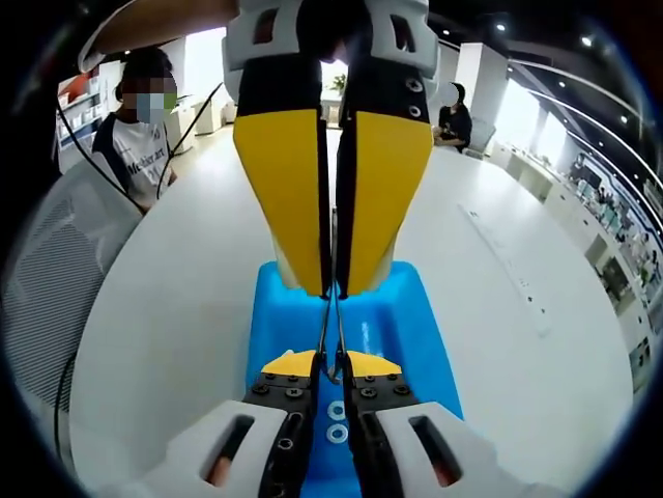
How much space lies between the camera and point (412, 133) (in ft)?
0.154

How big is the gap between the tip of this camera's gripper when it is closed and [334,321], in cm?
5.8

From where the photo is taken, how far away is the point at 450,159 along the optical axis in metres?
0.621

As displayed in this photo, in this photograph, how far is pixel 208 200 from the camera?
0.998ft

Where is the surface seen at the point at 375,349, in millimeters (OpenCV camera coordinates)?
(35, 79, 168)

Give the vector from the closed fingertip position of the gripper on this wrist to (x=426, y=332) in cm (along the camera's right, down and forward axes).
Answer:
(6.2, -0.6, 1.3)

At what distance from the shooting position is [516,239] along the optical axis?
0.324m

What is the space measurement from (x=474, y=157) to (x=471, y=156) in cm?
4.3

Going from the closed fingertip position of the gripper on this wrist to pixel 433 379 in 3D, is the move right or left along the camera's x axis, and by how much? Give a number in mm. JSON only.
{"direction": "right", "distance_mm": 63}

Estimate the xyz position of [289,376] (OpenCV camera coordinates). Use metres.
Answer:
(-0.018, 0.050, 0.079)

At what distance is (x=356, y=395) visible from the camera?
68 millimetres

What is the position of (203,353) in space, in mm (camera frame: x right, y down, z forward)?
(-109, 83, 147)

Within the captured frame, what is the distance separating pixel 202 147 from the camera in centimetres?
258.1

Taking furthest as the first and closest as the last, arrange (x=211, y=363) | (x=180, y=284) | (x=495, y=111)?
(x=495, y=111) > (x=180, y=284) > (x=211, y=363)

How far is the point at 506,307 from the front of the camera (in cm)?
20.7

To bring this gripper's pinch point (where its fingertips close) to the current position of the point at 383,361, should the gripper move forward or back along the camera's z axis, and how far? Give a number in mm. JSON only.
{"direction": "back", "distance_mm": 33}

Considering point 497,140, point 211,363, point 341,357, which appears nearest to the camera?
point 341,357

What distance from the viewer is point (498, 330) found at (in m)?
0.185

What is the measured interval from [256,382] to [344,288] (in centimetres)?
5.5

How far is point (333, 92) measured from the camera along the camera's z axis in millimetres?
2419

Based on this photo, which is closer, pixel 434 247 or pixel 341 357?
pixel 341 357

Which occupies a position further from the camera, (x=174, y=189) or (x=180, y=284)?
(x=174, y=189)

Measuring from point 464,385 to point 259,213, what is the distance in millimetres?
315

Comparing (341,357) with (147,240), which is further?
(147,240)

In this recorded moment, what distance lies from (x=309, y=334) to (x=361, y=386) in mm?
105

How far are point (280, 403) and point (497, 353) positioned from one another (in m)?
0.223

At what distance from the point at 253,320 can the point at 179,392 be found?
0.338 feet
